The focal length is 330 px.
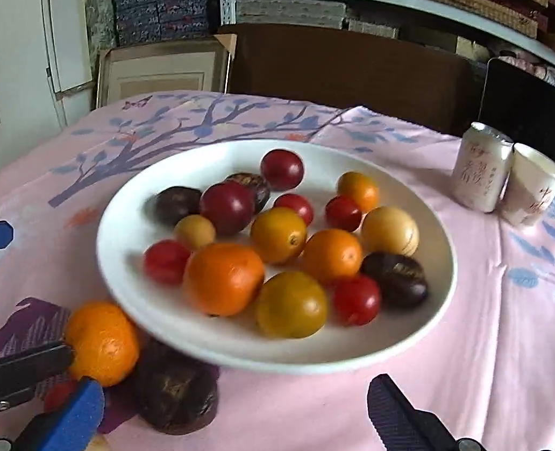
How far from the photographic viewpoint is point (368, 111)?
1.859 feet

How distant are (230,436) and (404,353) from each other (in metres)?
0.114

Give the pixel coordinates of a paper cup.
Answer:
(533, 184)

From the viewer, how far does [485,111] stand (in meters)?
0.833

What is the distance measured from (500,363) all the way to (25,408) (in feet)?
1.002

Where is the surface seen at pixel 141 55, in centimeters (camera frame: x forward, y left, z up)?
(118.2, 53.3, 74.4)

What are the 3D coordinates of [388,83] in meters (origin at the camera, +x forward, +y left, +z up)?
(0.992, -0.373, 0.480)

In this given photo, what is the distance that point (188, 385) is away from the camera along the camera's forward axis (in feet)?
0.455

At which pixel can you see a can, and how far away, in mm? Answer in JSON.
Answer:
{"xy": [481, 168], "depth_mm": 308}

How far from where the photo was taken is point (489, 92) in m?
0.801

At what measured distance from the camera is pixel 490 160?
29.8 cm

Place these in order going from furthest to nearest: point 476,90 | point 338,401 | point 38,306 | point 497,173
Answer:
1. point 476,90
2. point 497,173
3. point 38,306
4. point 338,401

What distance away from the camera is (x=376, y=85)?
1010mm

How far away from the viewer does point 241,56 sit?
3.671 feet

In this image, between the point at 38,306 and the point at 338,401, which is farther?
the point at 38,306

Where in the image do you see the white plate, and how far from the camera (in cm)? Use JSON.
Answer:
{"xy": [439, 263], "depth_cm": 21.2}

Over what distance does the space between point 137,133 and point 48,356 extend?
0.416 m

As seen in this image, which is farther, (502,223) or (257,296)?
(502,223)

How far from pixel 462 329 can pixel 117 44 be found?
173.8cm

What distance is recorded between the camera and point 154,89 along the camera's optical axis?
1207 millimetres
